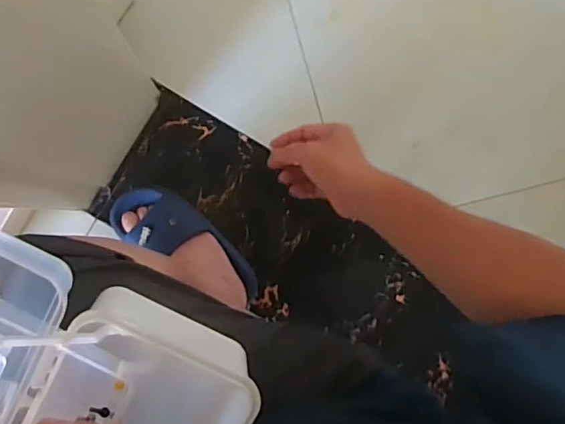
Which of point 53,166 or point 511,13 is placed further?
point 511,13

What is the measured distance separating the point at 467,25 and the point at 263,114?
0.373 m

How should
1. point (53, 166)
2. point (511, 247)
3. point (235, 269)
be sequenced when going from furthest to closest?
point (235, 269)
point (53, 166)
point (511, 247)

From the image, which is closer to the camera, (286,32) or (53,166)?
(53,166)

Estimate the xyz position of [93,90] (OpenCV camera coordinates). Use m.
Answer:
(-0.303, -0.195, 0.812)

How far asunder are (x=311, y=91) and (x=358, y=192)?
45.7cm

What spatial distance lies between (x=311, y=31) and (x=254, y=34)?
10.2cm

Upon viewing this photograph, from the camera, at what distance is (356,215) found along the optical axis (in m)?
0.566

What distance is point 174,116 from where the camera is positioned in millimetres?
942

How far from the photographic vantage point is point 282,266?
0.974m

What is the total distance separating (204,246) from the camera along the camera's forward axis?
2.884 ft

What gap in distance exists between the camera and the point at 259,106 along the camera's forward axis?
96.0 centimetres

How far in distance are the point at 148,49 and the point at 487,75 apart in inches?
23.15

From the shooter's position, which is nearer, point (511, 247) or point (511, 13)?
point (511, 247)

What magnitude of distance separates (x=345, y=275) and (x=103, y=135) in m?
0.487

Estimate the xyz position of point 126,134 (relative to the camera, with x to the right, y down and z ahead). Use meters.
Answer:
(-0.276, -0.137, 0.905)

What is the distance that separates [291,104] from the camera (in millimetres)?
966

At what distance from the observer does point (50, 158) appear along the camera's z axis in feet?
2.644

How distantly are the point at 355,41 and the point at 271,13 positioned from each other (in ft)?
0.523

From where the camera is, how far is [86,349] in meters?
0.375

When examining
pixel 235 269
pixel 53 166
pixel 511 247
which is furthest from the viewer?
pixel 235 269

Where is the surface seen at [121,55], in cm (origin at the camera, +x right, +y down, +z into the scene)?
(-26.0, -25.1, 81.7)

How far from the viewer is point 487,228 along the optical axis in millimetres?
476
